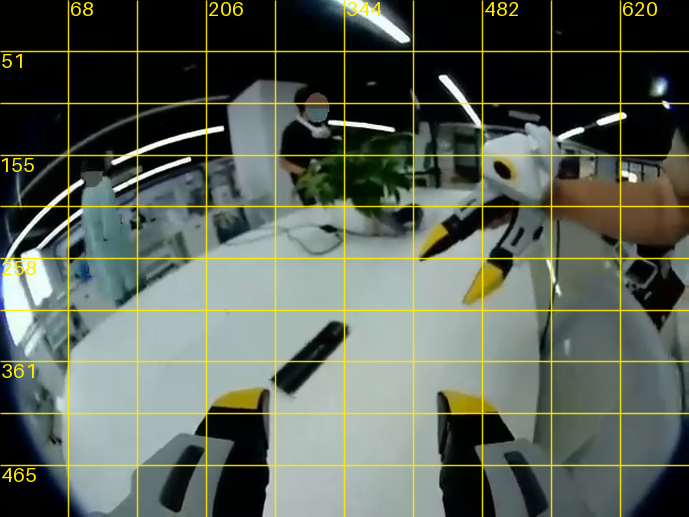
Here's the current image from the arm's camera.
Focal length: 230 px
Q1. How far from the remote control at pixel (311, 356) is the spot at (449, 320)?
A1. It's about 236 mm.

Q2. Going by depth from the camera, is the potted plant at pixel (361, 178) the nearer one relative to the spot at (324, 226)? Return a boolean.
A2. true

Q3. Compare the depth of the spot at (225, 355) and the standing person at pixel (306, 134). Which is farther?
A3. The standing person at pixel (306, 134) is the farther one.

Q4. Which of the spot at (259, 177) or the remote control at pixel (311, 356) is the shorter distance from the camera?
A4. the remote control at pixel (311, 356)

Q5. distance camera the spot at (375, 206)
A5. About 687 mm from the camera.

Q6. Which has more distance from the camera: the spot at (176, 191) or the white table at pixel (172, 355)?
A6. It would be the spot at (176, 191).

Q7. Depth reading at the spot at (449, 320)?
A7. 365 mm.

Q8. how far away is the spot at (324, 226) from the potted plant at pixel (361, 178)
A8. It comes to 284 mm.

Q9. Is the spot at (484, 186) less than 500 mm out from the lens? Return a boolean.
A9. true

